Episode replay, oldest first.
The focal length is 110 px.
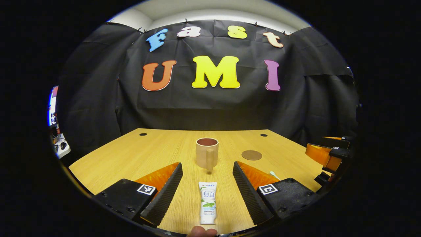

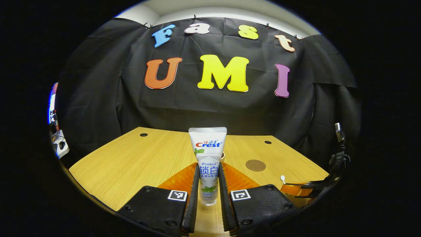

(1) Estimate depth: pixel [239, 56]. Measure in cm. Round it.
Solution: 58cm
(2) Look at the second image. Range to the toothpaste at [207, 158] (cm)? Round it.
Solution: 12cm
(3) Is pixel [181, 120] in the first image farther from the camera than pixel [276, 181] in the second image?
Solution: Yes
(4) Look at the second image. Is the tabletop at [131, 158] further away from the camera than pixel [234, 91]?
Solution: No
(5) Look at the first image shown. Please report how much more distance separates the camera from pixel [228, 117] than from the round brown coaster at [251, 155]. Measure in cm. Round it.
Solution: 34cm
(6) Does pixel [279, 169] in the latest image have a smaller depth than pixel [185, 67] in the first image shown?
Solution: Yes
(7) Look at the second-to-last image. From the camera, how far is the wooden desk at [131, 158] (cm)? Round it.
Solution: 29cm
